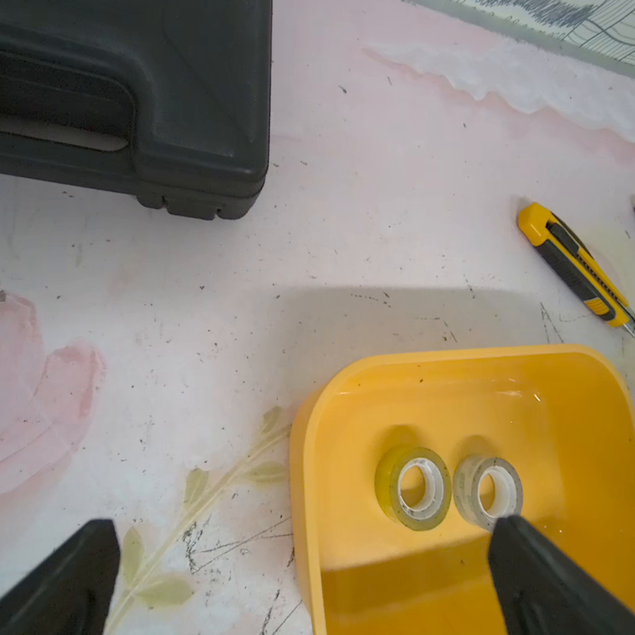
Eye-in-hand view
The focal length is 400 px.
How far off are the gripper fingertips from the knife near x=578, y=270, in centimetres?
36.1 cm
Right or left: which way to slide the gripper toward the closed black case near x=51, y=93?
left
Would the gripper still be short of the closed black case near x=51, y=93 after advancing 40 cm in the direction it points?
nope
